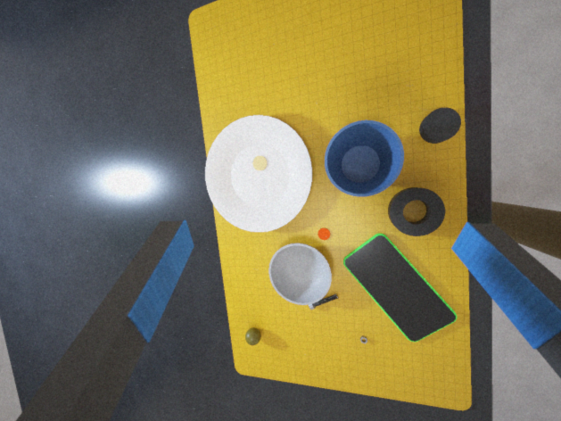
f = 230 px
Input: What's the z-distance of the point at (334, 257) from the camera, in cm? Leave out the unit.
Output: 35.9
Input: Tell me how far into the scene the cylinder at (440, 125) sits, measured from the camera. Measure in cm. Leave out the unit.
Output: 28.1
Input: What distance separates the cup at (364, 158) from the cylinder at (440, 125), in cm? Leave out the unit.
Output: 9.3
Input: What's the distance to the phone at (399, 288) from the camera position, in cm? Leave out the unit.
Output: 32.9
